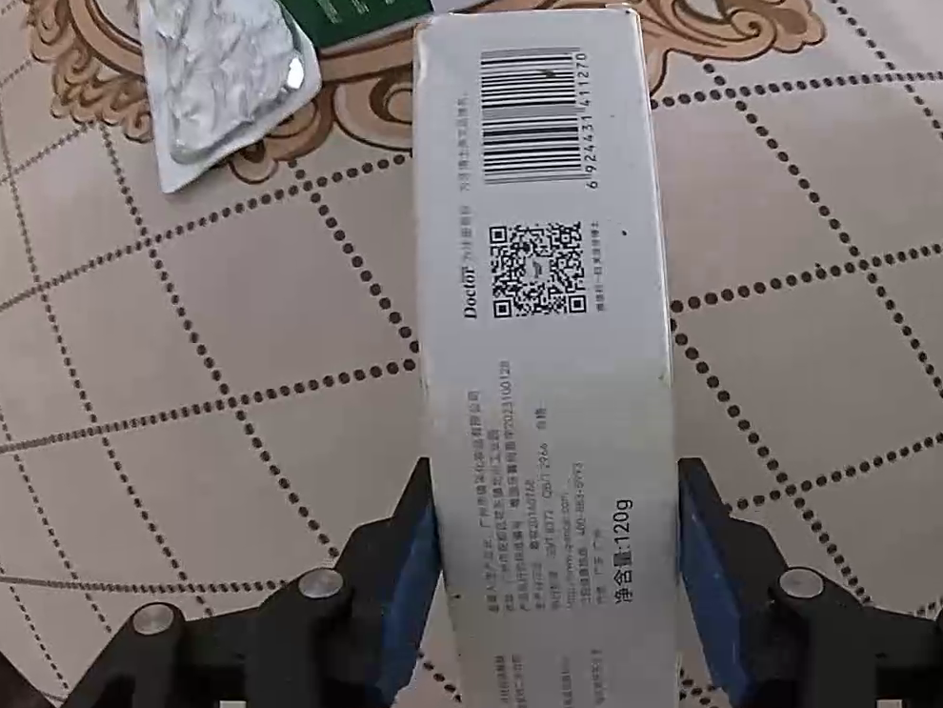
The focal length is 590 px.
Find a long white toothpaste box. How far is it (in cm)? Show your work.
Position in the image: (540, 251)
Opposite edges: (427, 448), (673, 434)
Apparent size = √((673 - 427)² + (448 - 434)²) = 246 px
Real size ≈ 4.3 cm
Distance from the camera = focal length · real size / apparent size = 590 · 4.3 / 246 = 10.3 cm
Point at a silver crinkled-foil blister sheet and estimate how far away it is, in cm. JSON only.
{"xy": [232, 66], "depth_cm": 18.9}
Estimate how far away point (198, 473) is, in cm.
18.0
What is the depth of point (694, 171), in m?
0.184
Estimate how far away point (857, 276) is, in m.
0.180
